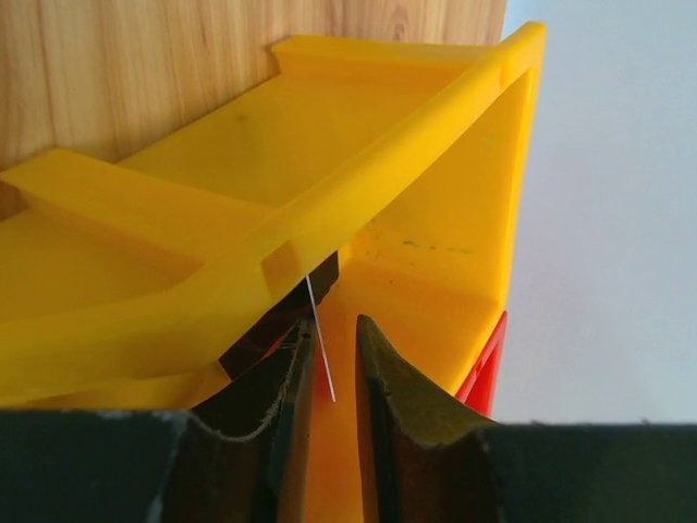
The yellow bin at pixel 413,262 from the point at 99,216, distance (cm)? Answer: roughly 14.5 centimetres
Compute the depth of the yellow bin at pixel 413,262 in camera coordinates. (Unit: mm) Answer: 208 millimetres, roughly.
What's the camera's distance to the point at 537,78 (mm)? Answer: About 144 millimetres from the camera.
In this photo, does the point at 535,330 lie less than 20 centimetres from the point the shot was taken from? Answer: nope
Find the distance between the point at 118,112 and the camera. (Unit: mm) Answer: Its depth is about 119 millimetres.
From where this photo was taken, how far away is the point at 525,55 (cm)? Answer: It's about 12.7 centimetres away.
